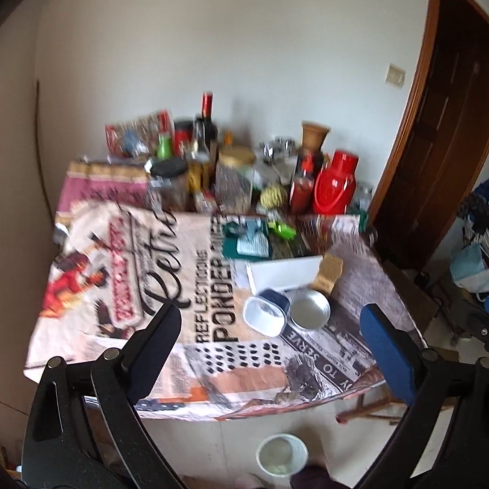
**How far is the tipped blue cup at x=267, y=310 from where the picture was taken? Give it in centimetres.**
around 33.8 centimetres

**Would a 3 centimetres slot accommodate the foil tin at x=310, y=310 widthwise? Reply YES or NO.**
NO

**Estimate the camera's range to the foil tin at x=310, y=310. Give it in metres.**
around 0.384 metres

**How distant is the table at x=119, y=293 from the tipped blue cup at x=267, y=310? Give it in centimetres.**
around 27.7 centimetres

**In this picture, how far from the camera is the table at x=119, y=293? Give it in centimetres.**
around 35.5 centimetres

